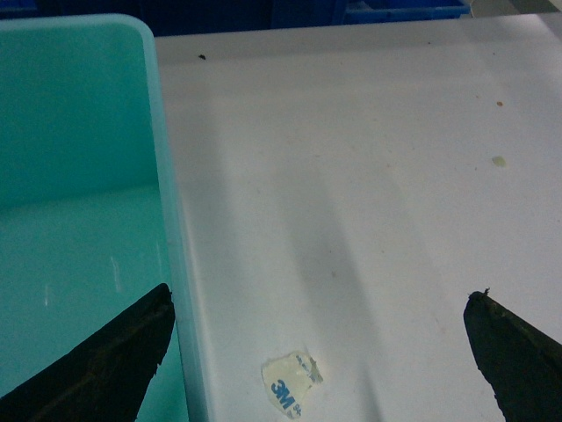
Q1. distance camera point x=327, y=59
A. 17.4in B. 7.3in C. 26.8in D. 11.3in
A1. D

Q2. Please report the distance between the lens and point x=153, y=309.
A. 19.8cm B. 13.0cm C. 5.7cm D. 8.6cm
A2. D

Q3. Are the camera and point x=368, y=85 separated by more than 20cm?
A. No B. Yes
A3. B

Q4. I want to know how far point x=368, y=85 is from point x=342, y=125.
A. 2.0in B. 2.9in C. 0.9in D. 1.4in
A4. A

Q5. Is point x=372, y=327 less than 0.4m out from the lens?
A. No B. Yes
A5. B

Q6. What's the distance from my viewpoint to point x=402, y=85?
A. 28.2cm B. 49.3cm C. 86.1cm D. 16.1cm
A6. A

